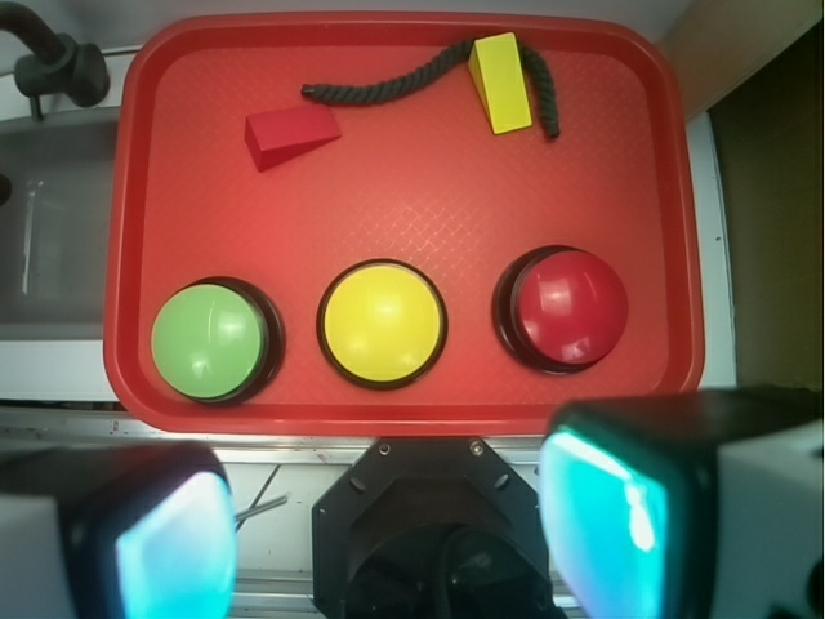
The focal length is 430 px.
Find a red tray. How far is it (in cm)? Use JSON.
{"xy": [419, 187], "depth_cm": 30.8}
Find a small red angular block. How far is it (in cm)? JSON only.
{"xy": [281, 134], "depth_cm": 29.7}
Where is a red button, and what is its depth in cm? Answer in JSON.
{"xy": [571, 297], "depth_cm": 26.8}
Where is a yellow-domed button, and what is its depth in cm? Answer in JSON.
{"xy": [382, 319], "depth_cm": 25.8}
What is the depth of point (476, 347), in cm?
29.8
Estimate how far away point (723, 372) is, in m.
0.311
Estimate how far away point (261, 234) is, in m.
0.302
